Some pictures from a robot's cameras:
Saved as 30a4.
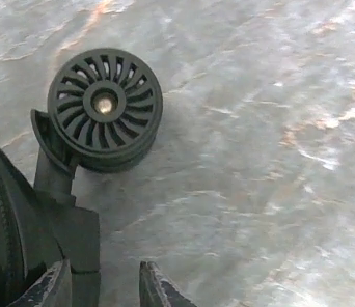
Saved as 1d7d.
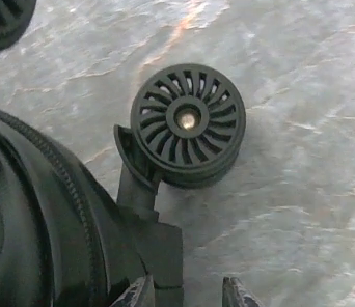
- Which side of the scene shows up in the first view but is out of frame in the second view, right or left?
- right
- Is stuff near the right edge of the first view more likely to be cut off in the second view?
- yes
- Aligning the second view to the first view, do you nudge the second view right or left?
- left
